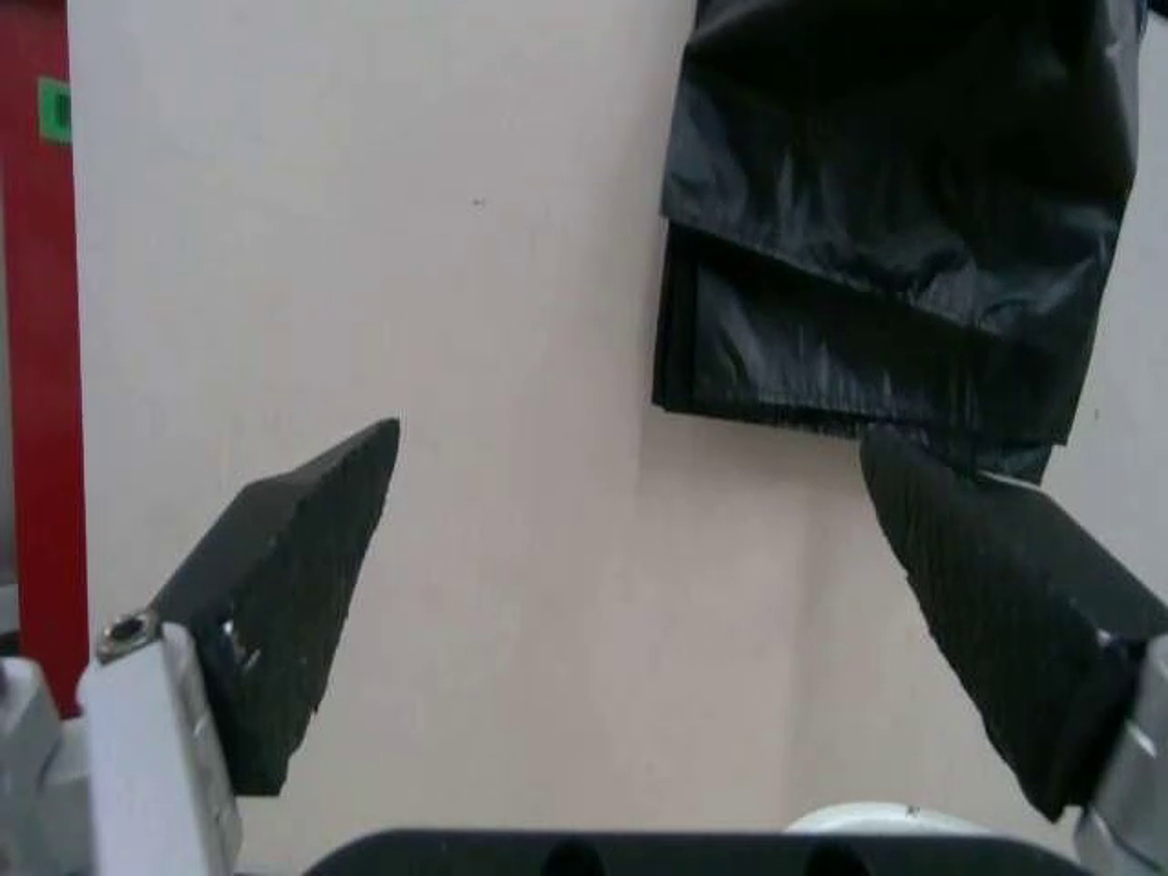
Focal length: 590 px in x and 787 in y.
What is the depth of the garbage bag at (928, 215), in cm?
40.9
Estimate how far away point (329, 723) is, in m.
0.48
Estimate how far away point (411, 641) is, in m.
0.47
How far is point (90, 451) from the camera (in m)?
0.44
